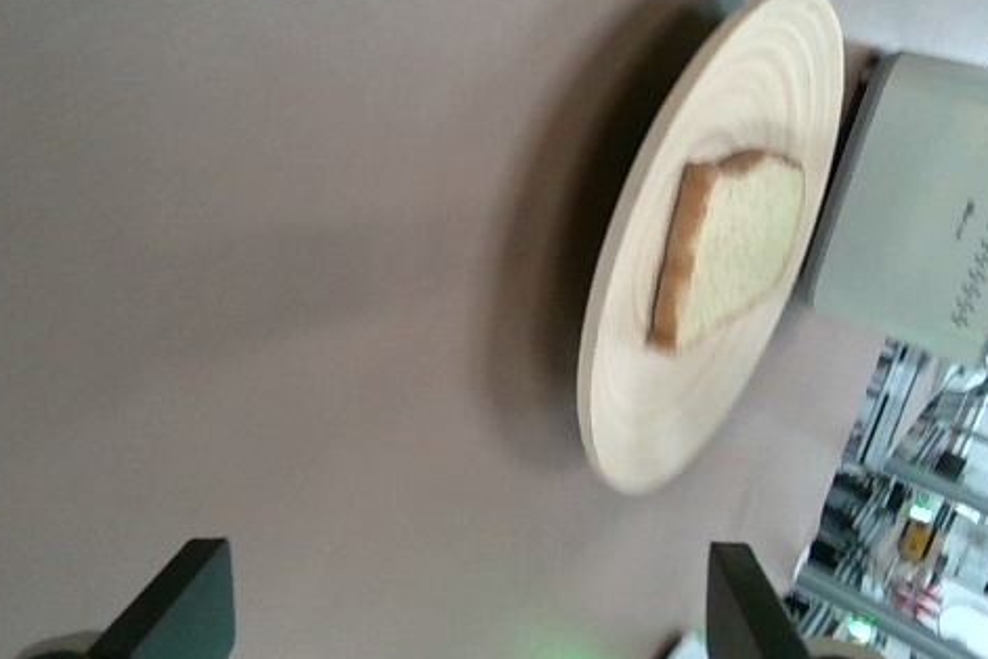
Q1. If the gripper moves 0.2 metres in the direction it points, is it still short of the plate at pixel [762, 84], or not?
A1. yes

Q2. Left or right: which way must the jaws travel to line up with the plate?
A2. right

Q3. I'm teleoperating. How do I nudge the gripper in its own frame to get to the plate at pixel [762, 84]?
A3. right: 0.150 metres, up: 0.149 metres, forward: 0.321 metres

